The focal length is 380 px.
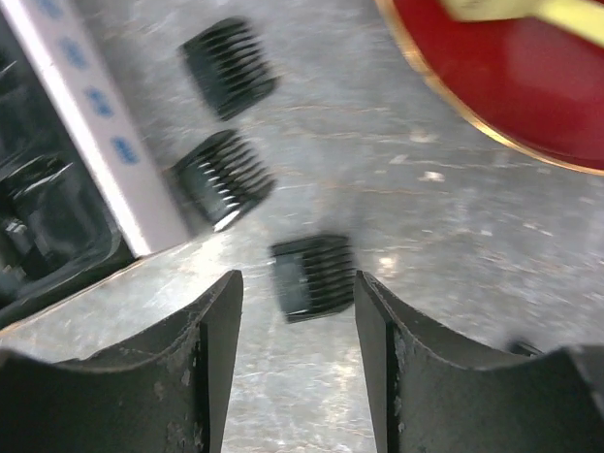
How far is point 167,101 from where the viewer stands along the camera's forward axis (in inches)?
9.18

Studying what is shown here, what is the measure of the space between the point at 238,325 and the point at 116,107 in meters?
0.163

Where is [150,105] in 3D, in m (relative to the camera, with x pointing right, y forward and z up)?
(-0.094, 0.234, 0.075)

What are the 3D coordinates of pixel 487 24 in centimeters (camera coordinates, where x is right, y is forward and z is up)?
(10.2, 20.7, 11.1)

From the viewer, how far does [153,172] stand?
0.234 m

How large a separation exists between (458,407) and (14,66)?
241mm

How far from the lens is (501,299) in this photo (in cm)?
22.9

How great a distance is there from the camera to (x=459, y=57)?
0.687ft

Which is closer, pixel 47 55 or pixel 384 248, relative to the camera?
pixel 47 55

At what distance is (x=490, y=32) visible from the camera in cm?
20.7

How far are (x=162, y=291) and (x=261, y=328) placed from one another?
6.9 cm

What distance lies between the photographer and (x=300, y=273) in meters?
0.230

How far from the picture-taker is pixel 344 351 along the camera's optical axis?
241mm

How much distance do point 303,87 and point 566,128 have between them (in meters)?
0.151

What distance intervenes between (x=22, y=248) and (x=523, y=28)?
0.302 m

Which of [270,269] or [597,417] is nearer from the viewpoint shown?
[597,417]

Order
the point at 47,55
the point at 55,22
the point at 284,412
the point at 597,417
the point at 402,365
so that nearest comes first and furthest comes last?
the point at 597,417 → the point at 402,365 → the point at 47,55 → the point at 55,22 → the point at 284,412

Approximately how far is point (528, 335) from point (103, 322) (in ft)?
0.899

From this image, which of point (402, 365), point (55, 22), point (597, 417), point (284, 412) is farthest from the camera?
point (284, 412)

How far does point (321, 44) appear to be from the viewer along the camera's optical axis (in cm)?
22.2

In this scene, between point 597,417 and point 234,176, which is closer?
point 597,417

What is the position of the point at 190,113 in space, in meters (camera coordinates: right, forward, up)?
(-0.069, 0.233, 0.069)

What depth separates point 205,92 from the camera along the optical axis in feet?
0.739
